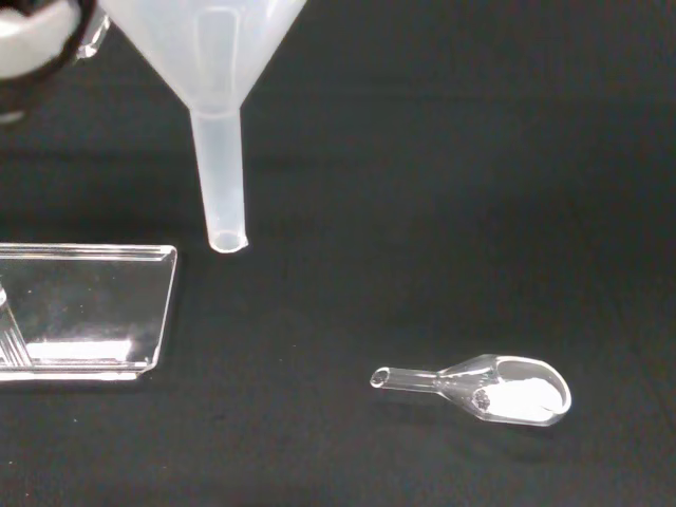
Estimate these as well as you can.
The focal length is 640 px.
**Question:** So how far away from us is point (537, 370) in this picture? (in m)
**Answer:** It's 0.357 m away.

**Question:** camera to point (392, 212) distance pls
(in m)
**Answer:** About 0.470 m.

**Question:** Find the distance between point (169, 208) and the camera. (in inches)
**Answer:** Point (169, 208) sits about 17.9 in away.

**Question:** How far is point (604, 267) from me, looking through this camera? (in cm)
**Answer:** About 44.7 cm.

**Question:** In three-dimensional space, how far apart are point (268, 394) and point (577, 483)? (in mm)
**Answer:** Around 166 mm, point to point.

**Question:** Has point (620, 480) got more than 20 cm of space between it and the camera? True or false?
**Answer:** true

